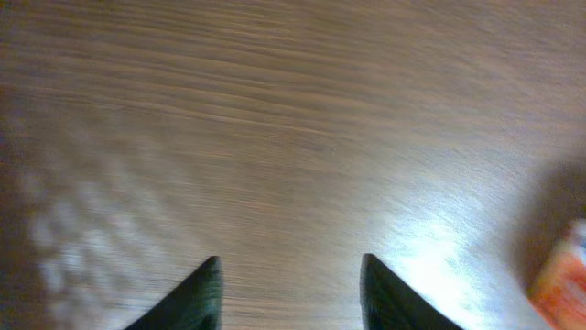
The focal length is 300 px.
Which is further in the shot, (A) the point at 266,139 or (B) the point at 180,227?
(B) the point at 180,227

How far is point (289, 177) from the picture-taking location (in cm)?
19.5

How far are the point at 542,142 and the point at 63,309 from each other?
0.371 meters

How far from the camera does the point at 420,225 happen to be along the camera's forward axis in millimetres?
203

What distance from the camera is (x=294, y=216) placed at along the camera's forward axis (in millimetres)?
205

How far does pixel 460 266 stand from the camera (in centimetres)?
21.4

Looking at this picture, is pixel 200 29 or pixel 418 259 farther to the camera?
pixel 418 259

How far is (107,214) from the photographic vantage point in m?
0.209

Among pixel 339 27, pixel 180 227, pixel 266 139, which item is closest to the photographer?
pixel 339 27

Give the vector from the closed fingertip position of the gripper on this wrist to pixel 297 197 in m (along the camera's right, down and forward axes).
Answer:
(0.003, -0.012, 0.104)

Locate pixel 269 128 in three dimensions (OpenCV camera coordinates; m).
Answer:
(-0.015, -0.023, 0.185)

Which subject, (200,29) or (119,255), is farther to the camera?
(119,255)

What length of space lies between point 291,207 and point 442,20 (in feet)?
0.466

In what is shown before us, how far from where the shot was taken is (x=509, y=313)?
8.91 inches

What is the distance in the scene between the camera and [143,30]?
16.8 cm

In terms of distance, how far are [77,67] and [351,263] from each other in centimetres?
21.9

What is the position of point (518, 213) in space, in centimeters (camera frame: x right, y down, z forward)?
(15.2, 3.2, 19.8)

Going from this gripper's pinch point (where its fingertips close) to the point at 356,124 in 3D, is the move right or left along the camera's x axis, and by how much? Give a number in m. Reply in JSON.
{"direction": "right", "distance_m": 0.040}

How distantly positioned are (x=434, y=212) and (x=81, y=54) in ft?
0.793

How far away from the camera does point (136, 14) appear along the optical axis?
0.542 ft

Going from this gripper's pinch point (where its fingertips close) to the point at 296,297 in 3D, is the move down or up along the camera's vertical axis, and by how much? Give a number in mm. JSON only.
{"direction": "down", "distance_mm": 68}

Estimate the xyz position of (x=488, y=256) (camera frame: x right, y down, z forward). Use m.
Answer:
(0.139, 0.065, 0.210)

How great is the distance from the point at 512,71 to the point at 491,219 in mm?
97

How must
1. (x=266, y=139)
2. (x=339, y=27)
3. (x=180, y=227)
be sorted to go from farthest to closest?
(x=180, y=227) > (x=266, y=139) > (x=339, y=27)

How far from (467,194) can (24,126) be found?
291mm

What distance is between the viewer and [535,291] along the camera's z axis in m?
0.217

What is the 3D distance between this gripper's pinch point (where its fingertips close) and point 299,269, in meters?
0.131
